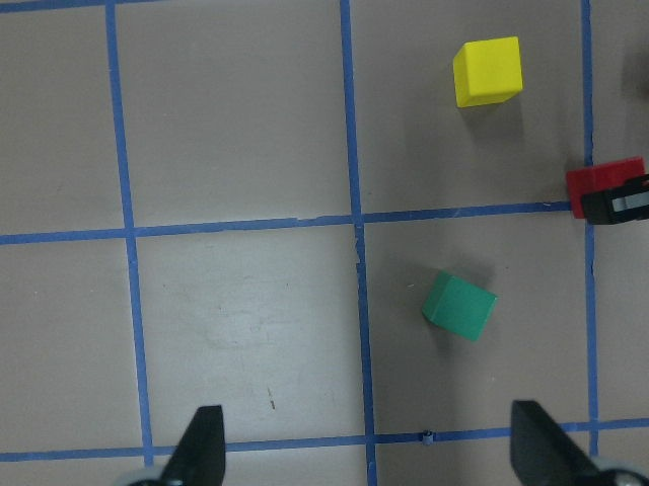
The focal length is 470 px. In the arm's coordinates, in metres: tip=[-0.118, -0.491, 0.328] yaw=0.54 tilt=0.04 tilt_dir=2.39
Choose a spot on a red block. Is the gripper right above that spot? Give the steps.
Red block: pixel (604, 176)
Going straight down, the gripper lands at: (343, 278)
Gap right in the picture: about 0.245 m
Gap up in the picture: about 0.099 m
Picture right, in the arm's axes = (cos(yaw), sin(yaw)) = (cos(0.54), sin(0.54)) = (0.858, 0.514)
Picture up, in the arm's axes = (-sin(yaw), cos(yaw)) = (-0.514, 0.858)
Move = gap right * picture right + gap up * picture up = 0.245 * (0.858, 0.514) + 0.099 * (-0.514, 0.858) = (0.159, 0.211) m
Target = tip + move = (-0.118, -0.491) + (0.159, 0.211) = (0.041, -0.280) m
Length of the move = sqrt(0.159^2 + 0.211^2) = 0.264 m
Lined up (within 0.02 m)? 0.264 >= 0.02, so no
